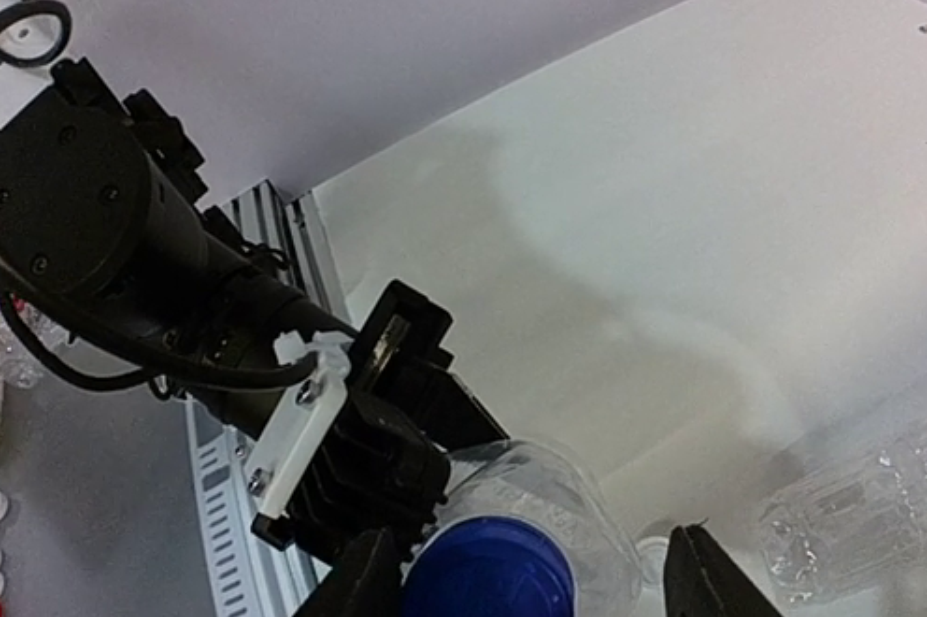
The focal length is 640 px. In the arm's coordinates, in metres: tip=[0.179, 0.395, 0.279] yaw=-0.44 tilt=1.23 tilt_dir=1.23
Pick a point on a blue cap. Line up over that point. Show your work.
Blue cap: pixel (490, 589)
Going straight down, the gripper lands at: (532, 561)
Gap right in the image: about -0.005 m
Gap up in the image: about -0.005 m
Image right, in the arm's axes = (cos(yaw), sin(yaw)) = (cos(-0.44), sin(-0.44)) = (0.905, -0.426)
Image up, in the arm's axes = (-sin(yaw), cos(yaw)) = (0.426, 0.905)
Move = gap right * image right + gap up * image up = -0.005 * (0.905, -0.426) + (-0.005) * (0.426, 0.905) = (-0.007, -0.002) m
Target = tip + move = (0.179, 0.395) + (-0.007, -0.002) = (0.172, 0.393) m
Length of the move = sqrt((-0.007)^2 + (-0.002)^2) = 0.007 m
Already lined up (within 0.02 m)? 0.007 < 0.02, so yes
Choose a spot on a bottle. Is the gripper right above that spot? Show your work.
Bottle: pixel (884, 511)
Going straight down, the gripper lands at: (532, 561)
Gap right in the image: about 0.131 m
Gap up in the image: about 0.066 m
Image right, in the arm's axes = (cos(yaw), sin(yaw)) = (cos(-0.44), sin(-0.44)) = (0.905, -0.426)
Image up, in the arm's axes = (-sin(yaw), cos(yaw)) = (0.426, 0.905)
Move = gap right * image right + gap up * image up = 0.131 * (0.905, -0.426) + 0.066 * (0.426, 0.905) = (0.147, 0.004) m
Target = tip + move = (0.179, 0.395) + (0.147, 0.004) = (0.326, 0.399) m
Length of the move = sqrt(0.147^2 + 0.004^2) = 0.147 m
Lined up (within 0.02 m)? 0.147 >= 0.02, so no
